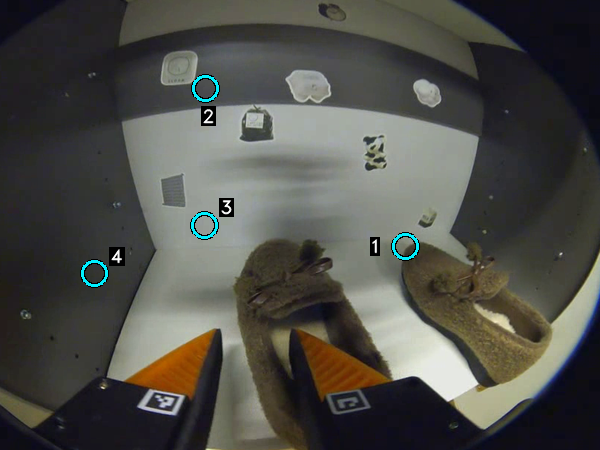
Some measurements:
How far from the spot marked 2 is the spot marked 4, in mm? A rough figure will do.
221 millimetres.

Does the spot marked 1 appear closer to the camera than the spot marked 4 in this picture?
No.

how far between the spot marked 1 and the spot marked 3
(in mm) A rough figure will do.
303 millimetres.

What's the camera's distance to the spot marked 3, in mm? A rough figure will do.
280 millimetres.

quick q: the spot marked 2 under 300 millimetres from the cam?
Yes.

